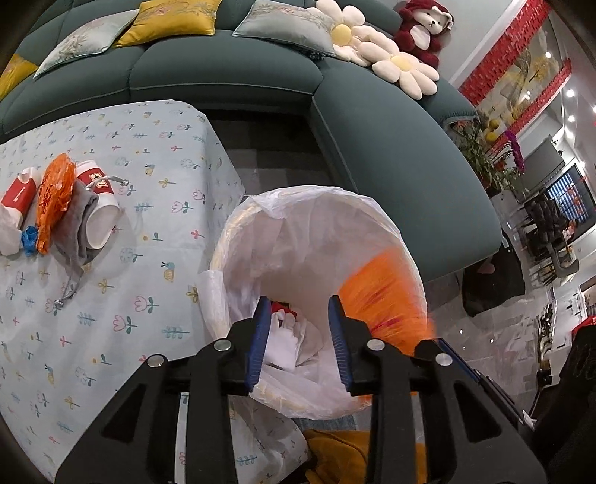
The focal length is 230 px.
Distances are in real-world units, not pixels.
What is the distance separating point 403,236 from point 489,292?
895 millimetres

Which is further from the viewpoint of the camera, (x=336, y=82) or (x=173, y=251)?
(x=336, y=82)

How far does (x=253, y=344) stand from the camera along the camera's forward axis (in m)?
0.083

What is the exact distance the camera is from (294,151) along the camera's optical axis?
100.5 cm

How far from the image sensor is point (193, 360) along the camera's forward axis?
67mm

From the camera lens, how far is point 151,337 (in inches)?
6.15

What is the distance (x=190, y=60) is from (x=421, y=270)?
2.962ft

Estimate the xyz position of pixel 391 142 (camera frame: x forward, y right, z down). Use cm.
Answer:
(56.1, 25.9, -27.9)

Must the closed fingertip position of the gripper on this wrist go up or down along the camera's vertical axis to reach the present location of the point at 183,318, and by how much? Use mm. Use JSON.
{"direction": "down", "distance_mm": 33}

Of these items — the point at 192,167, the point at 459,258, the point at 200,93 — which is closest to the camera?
the point at 192,167

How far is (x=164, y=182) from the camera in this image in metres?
0.228

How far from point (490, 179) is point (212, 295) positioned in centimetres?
182.0

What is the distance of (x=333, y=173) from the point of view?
2.416ft

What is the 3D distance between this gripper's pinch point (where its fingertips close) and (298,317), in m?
0.292

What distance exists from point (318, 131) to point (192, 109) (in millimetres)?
536

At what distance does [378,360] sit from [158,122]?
1.265 ft

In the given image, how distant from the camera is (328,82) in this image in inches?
27.45

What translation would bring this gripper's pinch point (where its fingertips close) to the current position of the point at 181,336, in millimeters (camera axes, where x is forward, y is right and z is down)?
(37, -100, 47)

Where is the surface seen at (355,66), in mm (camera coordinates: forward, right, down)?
(859, 276, -861)

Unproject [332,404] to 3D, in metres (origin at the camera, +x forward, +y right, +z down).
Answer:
(0.159, 0.028, 0.139)

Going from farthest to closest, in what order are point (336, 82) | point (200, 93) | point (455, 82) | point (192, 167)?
point (455, 82) > point (336, 82) > point (200, 93) > point (192, 167)

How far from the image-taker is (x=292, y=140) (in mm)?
1034

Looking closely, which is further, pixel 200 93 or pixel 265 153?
pixel 265 153

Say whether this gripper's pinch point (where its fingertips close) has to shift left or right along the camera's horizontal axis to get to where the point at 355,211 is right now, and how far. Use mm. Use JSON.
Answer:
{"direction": "right", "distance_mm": 73}

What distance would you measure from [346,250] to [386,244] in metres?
0.068

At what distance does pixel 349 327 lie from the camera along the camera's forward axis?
97 mm
